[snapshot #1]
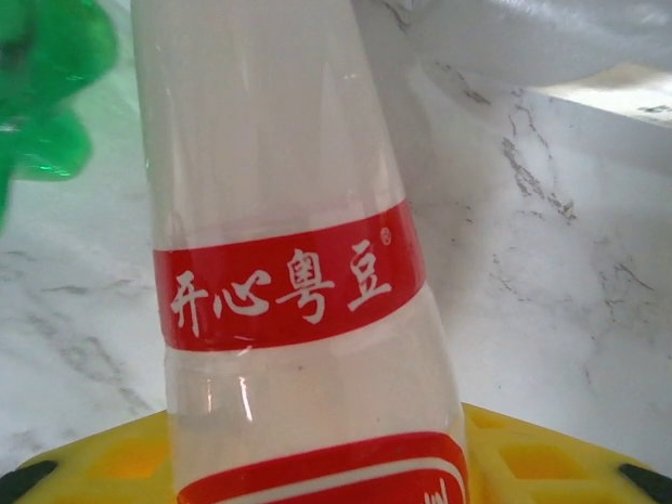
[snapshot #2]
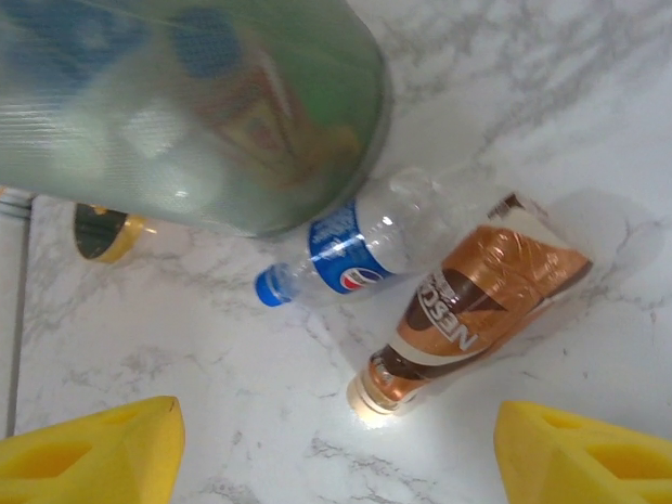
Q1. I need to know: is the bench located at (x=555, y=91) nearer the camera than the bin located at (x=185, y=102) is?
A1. nope

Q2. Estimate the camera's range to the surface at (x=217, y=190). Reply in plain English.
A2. In camera coordinates, the surface at (x=217, y=190) has a depth of 26.8 centimetres.

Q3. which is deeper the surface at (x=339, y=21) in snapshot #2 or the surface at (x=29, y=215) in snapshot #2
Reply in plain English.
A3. Ranking the surface at (x=339, y=21) in snapshot #2 and the surface at (x=29, y=215) in snapshot #2 by depth, the farther comes out as the surface at (x=29, y=215) in snapshot #2.

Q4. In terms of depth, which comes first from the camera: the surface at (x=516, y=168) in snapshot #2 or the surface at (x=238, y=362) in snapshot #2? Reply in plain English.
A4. Of the two, the surface at (x=516, y=168) in snapshot #2 and the surface at (x=238, y=362) in snapshot #2, the one nearest the camera is the surface at (x=516, y=168) in snapshot #2.

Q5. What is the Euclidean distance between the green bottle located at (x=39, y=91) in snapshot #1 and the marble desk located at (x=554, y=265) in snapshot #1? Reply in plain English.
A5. The distance from the green bottle located at (x=39, y=91) in snapshot #1 to the marble desk located at (x=554, y=265) in snapshot #1 is 12.5 centimetres.

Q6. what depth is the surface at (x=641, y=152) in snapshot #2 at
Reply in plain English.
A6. From the lens, the surface at (x=641, y=152) in snapshot #2 is about 23.4 centimetres away.

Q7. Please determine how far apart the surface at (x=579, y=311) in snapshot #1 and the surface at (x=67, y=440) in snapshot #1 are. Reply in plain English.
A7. The vector from the surface at (x=579, y=311) in snapshot #1 to the surface at (x=67, y=440) in snapshot #1 has a length of 15.4 centimetres.

